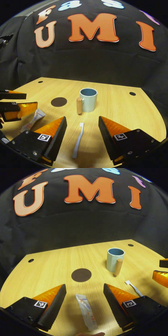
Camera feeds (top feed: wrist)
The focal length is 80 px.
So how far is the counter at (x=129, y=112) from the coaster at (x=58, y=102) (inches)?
Approx. 14.1 in

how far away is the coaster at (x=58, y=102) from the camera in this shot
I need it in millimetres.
Approx. 361 mm

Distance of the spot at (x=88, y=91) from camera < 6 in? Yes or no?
No

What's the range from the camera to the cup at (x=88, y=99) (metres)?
Approx. 0.270 m

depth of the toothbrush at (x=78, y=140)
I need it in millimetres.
Approx. 168 mm

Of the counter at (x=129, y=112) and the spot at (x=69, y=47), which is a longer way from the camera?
The spot at (x=69, y=47)

